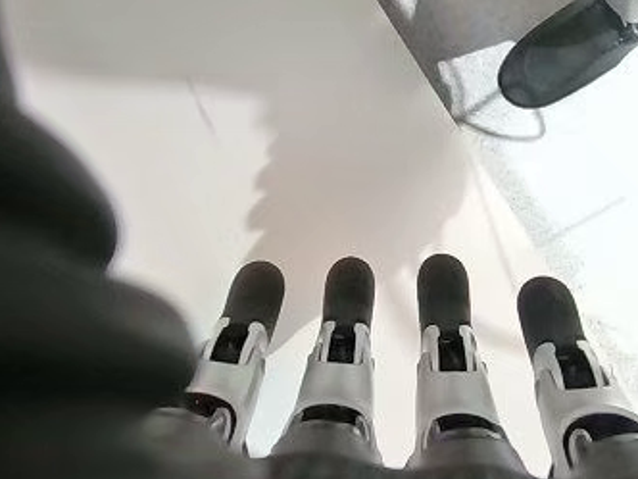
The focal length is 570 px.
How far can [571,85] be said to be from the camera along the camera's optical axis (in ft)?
1.655

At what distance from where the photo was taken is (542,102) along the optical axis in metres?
0.518

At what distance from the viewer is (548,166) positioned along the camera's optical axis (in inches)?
21.07

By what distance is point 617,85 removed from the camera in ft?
1.639

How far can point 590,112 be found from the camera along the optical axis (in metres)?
0.513

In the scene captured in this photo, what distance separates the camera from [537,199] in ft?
1.792

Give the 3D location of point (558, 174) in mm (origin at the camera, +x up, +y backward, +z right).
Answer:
(62, -534, 228)

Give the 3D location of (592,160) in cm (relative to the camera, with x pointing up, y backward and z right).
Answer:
(7.3, -52.0, 25.4)

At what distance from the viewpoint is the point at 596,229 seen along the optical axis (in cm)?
53.1

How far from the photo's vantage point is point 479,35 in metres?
0.522

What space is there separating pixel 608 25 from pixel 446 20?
5.40 inches

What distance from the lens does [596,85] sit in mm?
507

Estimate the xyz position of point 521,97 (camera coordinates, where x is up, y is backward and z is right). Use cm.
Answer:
(13.0, -52.1, 18.5)
